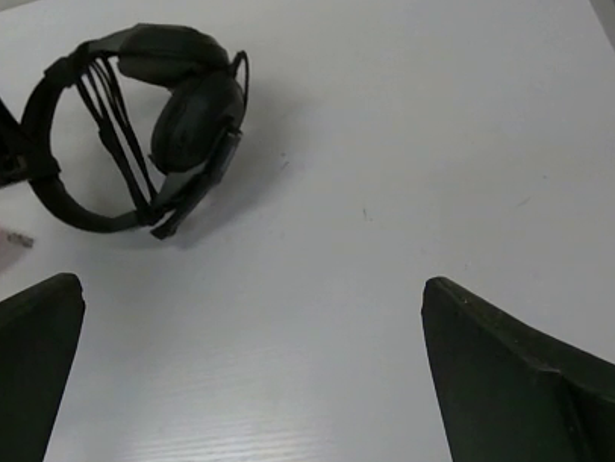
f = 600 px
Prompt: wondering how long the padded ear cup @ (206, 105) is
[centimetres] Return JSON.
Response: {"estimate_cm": 8.5}

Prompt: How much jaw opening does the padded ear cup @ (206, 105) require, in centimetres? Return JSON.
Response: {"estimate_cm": 4.6}

